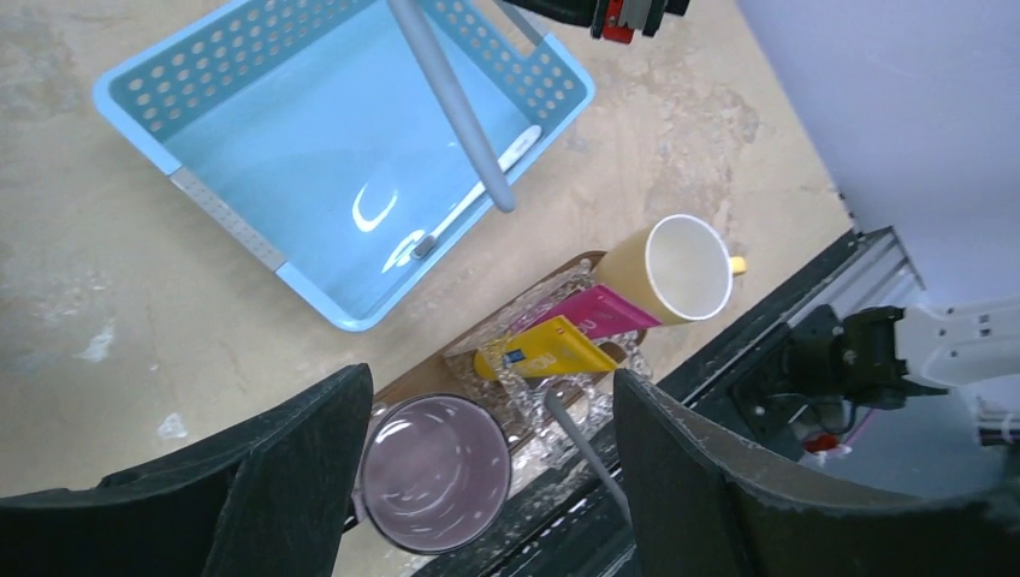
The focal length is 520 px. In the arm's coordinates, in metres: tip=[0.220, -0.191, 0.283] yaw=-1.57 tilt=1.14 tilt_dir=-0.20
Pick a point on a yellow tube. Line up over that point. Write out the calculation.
Yellow tube: at (550, 349)
Spot straight below the gripper: (364, 409)
Error right in the image ~ 0.084 m
Error up in the image ~ 0.031 m
Image right, in the arm's axes = (cos(yaw), sin(yaw)) = (cos(-1.57), sin(-1.57)) = (0.001, -1.000)
Image up, in the arm's axes = (-sin(yaw), cos(yaw)) = (1.000, 0.001)
Move = error right * image right + error up * image up = 0.084 * (0.001, -1.000) + 0.031 * (1.000, 0.001) = (0.031, -0.084) m
Target = tip + move = (0.220, -0.191) + (0.031, -0.084) = (0.251, -0.275) m
Distance to move = sqrt(0.031**2 + (-0.084)**2) = 0.090 m
Lined up before the move (within 0.02 m)? 0.090 >= 0.02, so no
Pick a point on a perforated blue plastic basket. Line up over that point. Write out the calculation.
Perforated blue plastic basket: at (278, 107)
Spot straight below the gripper: (364, 409)
Error right in the image ~ -0.086 m
Error up in the image ~ 0.232 m
Image right, in the arm's axes = (cos(yaw), sin(yaw)) = (cos(-1.57), sin(-1.57)) = (0.001, -1.000)
Image up, in the arm's axes = (-sin(yaw), cos(yaw)) = (1.000, 0.001)
Move = error right * image right + error up * image up = -0.086 * (0.001, -1.000) + 0.232 * (1.000, 0.001) = (0.232, 0.086) m
Target = tip + move = (0.220, -0.191) + (0.232, 0.086) = (0.452, -0.105) m
Distance to move = sqrt(0.232**2 + 0.086**2) = 0.247 m
Lined up before the move (within 0.02 m)? 0.247 >= 0.02, so no
